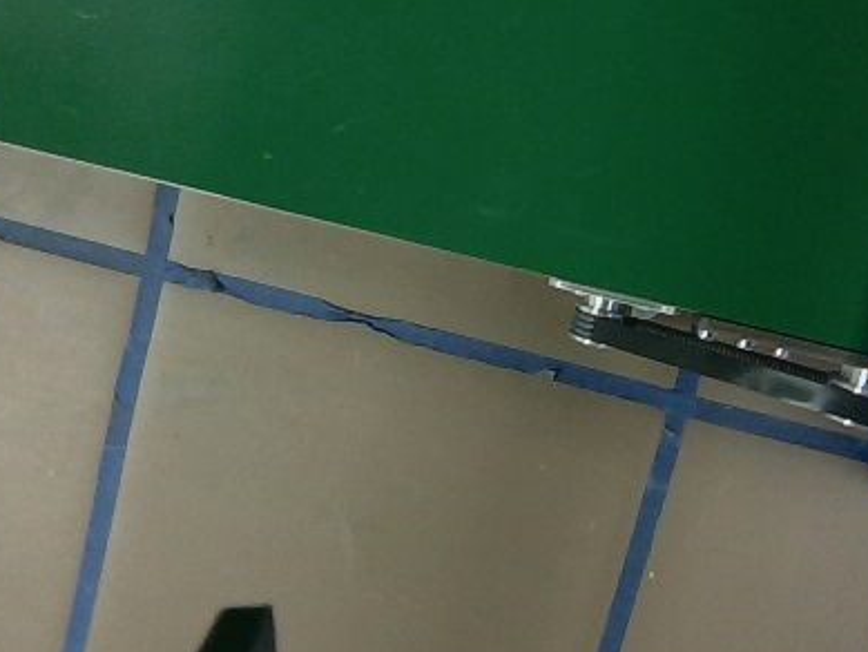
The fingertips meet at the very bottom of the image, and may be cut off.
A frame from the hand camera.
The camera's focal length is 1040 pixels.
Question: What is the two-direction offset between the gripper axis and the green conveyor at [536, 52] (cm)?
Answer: Left 0.3 cm and up 10.3 cm.

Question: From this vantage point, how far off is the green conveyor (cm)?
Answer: 36.8 cm.

